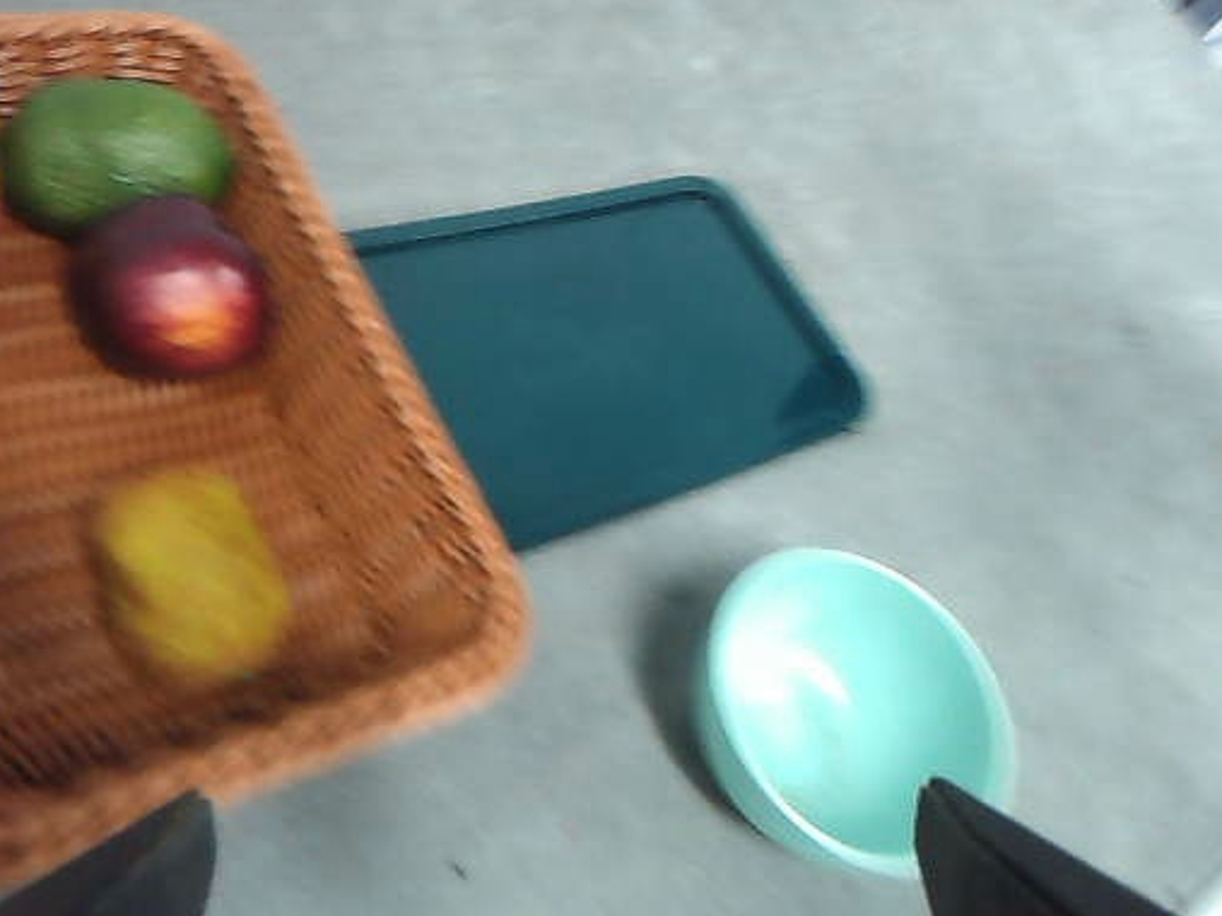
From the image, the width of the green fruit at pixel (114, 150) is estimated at 5 centimeters.
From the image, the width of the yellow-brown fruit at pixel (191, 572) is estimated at 5 centimeters.
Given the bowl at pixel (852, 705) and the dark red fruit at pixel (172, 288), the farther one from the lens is the bowl.
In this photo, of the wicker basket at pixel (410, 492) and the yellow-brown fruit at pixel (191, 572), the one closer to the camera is the yellow-brown fruit.
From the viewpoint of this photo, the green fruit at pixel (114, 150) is 39 centimeters away.
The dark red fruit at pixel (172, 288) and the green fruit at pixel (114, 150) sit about 6 centimeters from each other.
